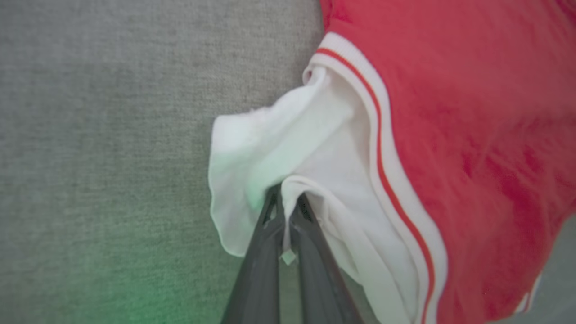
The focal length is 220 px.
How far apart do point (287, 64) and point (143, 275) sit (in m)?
0.101

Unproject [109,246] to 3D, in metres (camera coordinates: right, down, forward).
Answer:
(-0.063, 0.032, 0.077)

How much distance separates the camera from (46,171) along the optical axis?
74mm

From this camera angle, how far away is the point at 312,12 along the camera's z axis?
105 mm

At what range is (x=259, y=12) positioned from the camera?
0.098 meters

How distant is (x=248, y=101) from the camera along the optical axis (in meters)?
0.091

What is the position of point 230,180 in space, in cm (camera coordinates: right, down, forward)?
(-2.1, 0.9, 8.5)

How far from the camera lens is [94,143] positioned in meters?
0.078

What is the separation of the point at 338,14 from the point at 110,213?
12.5 cm

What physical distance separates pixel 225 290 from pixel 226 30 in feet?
0.347

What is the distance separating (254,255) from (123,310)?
59 millimetres

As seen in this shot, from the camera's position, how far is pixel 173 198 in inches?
3.27

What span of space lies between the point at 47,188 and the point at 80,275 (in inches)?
1.29

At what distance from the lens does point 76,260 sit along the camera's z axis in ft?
0.245

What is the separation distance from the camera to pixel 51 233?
74 millimetres

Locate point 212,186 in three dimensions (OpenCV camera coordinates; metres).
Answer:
(-0.027, 0.011, 0.082)

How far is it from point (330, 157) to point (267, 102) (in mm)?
37

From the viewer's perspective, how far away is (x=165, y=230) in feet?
0.268
